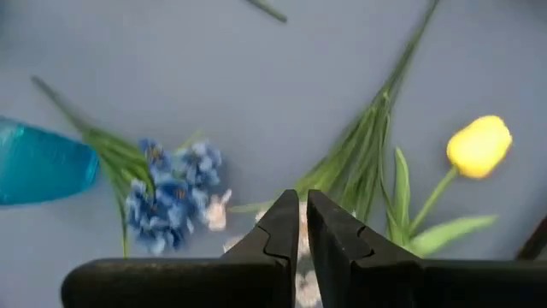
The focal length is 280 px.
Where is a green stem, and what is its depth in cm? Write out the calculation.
Position in the image: (450, 175)
Edge pixels: (409, 231), (456, 167)
Apparent size = √((456 − 409)² + (231 − 167)²) = 79 px
Actual size ≈ 6.8 cm
Depth = focal length × actual size ÷ apparent size = 280 × 6.8 ÷ 79 = 24.1 cm
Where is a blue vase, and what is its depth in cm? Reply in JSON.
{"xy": [48, 162], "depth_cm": 23.8}
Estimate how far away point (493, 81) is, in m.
0.240
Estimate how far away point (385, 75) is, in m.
0.258
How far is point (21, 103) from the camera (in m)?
0.332
